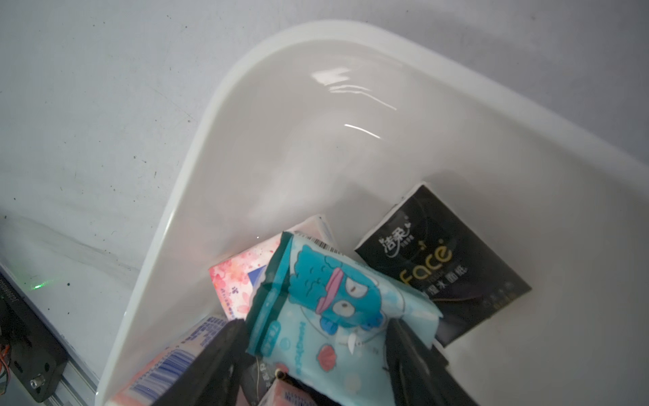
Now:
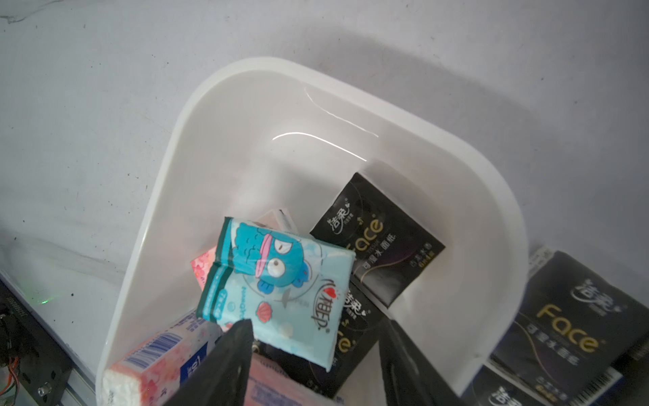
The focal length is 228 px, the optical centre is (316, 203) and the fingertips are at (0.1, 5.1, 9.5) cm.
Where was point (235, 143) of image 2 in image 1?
[273, 134]
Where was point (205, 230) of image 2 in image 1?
[226, 233]
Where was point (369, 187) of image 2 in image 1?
[437, 205]
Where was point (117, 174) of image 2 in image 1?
[122, 155]
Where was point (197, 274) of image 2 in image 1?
[216, 285]
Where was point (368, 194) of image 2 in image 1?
[436, 213]
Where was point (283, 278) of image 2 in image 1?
[350, 319]
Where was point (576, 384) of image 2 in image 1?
out of view
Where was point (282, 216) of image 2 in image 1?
[323, 227]
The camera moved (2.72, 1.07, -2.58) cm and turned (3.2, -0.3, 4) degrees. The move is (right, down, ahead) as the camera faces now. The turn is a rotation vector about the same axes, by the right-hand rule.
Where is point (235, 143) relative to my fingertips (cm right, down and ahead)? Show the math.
Match in image 1: (273, 134)
Lens distortion: small
Corrected for the turn = (273, 134) rotated by (-3.2, 0.3, -4) degrees = (271, 151)
Parallax in x = 271 − 235 = 36 px
Pixels from centre = 271 − 316 = -45 px
Depth = (focal length × move right − pixels from centre × move ahead) ÷ parallax = (228 × 2.72 − (-45) × (-2.58)) ÷ 36 = (620.16 − 116.1) ÷ 36 = 504.06 ÷ 36 = 14.0 cm
Right of the camera ≈ -5.0 cm
Down from the camera ≈ -3.4 cm
From the fingertips = (right, down, depth) − fingertips = (-5.0, -3.4, 14.0) − (0.1, 5.1, 9.5) = (-5.1, -8.5, 4.5) cm
Would the fingertips close on that exact spot? no
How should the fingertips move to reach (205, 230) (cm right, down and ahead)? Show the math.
Match in image 1: (226, 233)
Lens distortion: small
Corrected for the turn = (226, 233) rotated by (-3.2, 0.3, -4) degrees = (229, 252)
Parallax in x = 229 − 205 = 24 px
Pixels from centre = 229 − 316 = -87 px
Depth = (focal length × move right − pixels from centre × move ahead) ÷ parallax = (228 × 2.72 − (-87) × (-2.58)) ÷ 24 = (620.16 − 224.46) ÷ 24 = 395.7 ÷ 24 = 16.5 cm
Right of the camera ≈ -8.1 cm
Down from the camera ≈ 1.8 cm
From the fingertips = (right, down, depth) − fingertips = (-8.1, 1.8, 16.5) − (0.1, 5.1, 9.5) = (-8.2, -3.3, 7.0) cm
Would the fingertips close on that exact spot? no
